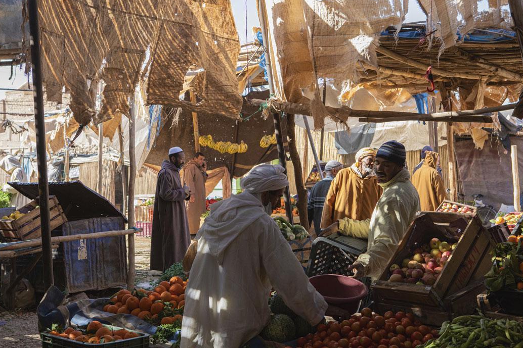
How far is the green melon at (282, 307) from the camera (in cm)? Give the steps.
Endpoints: (273, 294), (292, 317)
True size ~ 20.3 cm
Size in pixels = sqrt((292 - 273)**2 + (317 - 294)**2) = 30 px
Focal length ~ 530 px
Distance from the camera = focal length * true size / size in pixels = 530 * 20.3 / 30 = 358.6 cm
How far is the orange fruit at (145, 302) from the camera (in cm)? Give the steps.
Endpoints: (145, 296), (145, 310)
True size ~ 11.3 cm
Size in pixels = 310 - 296 = 14 px
Distance from the camera = focal length * true size / size in pixels = 530 * 11.3 / 14 = 427.8 cm
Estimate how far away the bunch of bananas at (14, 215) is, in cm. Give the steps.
Endpoints: (1, 219), (24, 214)
True size ~ 34.6 cm
Size in pixels = sqrt((24 - 1)**2 + (219 - 214)**2) = 24 px
Distance from the camera = focal length * true size / size in pixels = 530 * 34.6 / 24 = 764.1 cm
